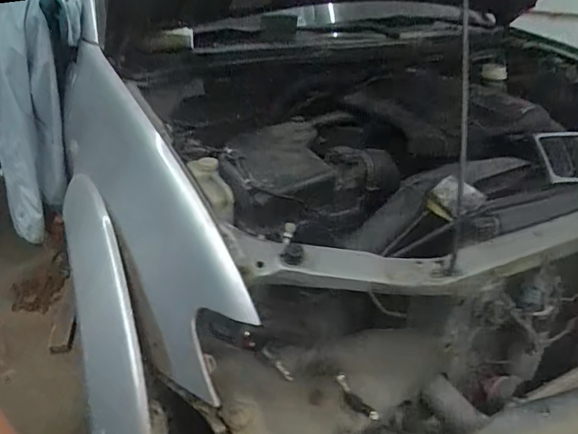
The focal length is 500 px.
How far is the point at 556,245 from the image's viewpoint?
851 millimetres

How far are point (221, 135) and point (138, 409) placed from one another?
0.666 meters

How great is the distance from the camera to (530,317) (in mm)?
843

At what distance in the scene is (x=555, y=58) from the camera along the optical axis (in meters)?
1.521

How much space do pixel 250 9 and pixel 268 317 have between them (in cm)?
88.2

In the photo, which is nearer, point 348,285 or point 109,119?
point 348,285

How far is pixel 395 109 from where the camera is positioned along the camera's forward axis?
1075 mm

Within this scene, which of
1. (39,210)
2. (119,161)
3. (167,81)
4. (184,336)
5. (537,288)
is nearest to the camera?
(184,336)

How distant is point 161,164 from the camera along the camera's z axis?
918 millimetres

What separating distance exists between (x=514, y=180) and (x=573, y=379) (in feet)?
1.197

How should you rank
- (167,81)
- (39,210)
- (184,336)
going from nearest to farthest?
(184,336), (167,81), (39,210)

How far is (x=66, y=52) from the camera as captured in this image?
4.345ft

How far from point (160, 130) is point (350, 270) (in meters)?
0.460

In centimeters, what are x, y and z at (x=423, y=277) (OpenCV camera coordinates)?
(20.1, 9.0, 74.6)

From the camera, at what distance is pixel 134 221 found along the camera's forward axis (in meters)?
1.005

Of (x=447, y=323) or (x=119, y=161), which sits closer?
(x=447, y=323)

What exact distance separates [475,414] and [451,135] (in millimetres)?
577

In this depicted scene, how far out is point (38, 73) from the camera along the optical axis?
1.363 m

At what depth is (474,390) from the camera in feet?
2.807

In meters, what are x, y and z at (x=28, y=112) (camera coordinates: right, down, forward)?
(-0.733, -0.294, 1.399)

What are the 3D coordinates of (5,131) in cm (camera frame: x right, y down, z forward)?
(-81.4, -24.4, 142.8)

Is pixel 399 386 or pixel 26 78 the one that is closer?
pixel 399 386

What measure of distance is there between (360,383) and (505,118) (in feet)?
2.007
